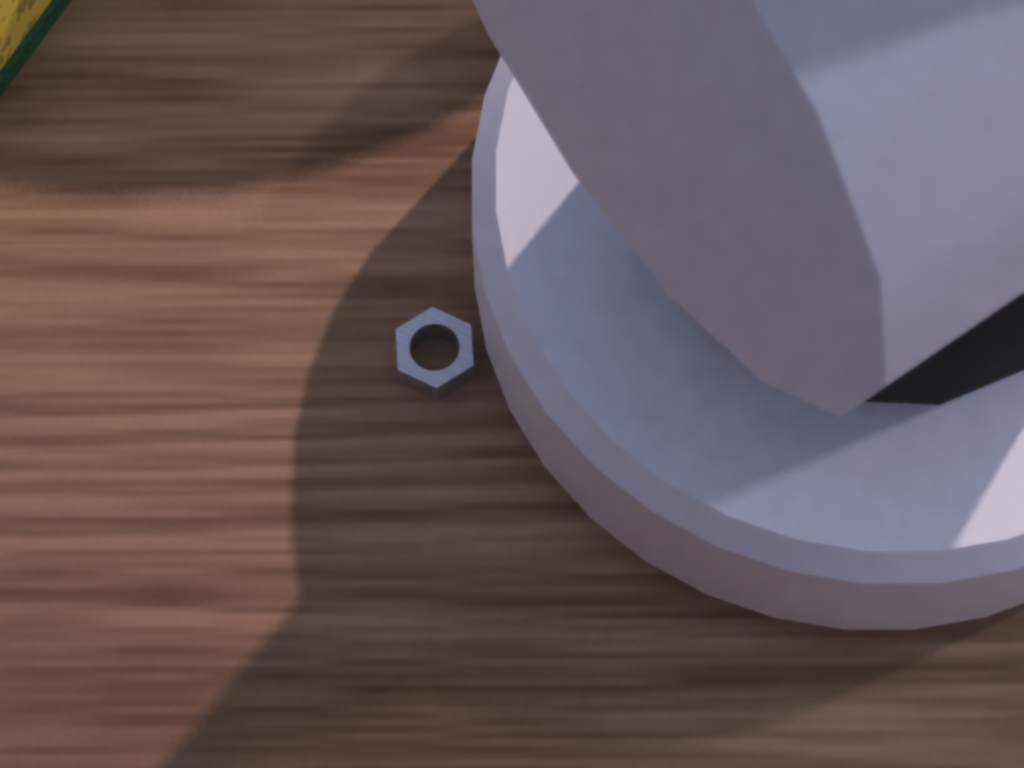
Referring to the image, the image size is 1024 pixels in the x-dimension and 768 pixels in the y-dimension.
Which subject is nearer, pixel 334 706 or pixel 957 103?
pixel 957 103

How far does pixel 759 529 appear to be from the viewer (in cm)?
42.6

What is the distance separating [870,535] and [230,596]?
0.108 meters

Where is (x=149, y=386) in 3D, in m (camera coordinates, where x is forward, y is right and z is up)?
(0.472, -0.062, 0.000)

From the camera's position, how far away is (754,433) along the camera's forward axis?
0.431 metres

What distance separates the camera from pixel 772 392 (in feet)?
1.423

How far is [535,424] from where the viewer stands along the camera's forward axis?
451mm

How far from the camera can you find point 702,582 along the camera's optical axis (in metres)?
0.450

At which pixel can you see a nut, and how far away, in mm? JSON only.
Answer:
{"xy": [425, 331], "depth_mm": 471}

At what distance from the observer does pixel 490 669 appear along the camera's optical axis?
0.454 metres

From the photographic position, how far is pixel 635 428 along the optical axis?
0.432 metres

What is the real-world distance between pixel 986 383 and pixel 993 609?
4.1cm

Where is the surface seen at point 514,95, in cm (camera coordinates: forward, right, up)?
(45.2, 0.0, 4.7)

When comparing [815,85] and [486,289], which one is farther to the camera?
[486,289]

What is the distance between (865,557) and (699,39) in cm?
13.6

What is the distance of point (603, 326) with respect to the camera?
43.8 centimetres

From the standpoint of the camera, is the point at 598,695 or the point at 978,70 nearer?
the point at 978,70

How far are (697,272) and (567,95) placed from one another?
3.0 cm
